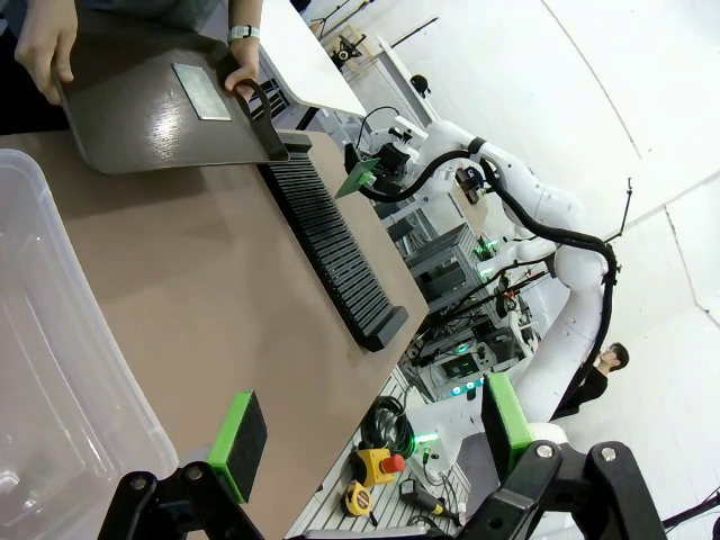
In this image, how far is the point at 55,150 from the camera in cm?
39.1

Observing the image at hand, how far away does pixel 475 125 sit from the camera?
12.812ft

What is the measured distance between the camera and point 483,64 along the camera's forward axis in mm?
3646

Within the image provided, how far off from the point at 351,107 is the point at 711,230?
433.5 centimetres

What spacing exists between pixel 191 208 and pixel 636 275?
4.632m

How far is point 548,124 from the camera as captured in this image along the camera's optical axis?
3635 millimetres

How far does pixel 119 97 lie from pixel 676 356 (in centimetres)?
483.7

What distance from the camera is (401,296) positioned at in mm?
1022

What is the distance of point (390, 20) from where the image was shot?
377.4 cm

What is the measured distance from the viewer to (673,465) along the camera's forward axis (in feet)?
8.144

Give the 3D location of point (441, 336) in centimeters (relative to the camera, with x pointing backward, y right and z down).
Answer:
(-285.0, 58.4, 43.7)

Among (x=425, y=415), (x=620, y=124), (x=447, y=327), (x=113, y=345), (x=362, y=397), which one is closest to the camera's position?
(x=113, y=345)

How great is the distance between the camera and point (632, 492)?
0.071m

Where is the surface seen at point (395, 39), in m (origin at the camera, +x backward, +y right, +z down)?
(-3.842, 0.380, -2.516)

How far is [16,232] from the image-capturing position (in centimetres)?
31.0

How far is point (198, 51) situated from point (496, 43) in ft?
12.675

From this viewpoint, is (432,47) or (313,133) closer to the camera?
(313,133)

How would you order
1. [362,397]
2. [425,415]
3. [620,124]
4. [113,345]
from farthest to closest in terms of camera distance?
[620,124] → [425,415] → [362,397] → [113,345]

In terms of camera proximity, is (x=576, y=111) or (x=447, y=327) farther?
(x=576, y=111)

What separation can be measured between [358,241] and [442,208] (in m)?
2.928

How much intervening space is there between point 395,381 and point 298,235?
52.8 cm

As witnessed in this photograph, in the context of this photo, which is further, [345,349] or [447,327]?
[447,327]

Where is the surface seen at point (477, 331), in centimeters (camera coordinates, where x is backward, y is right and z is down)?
(-273.5, 81.8, 38.6)
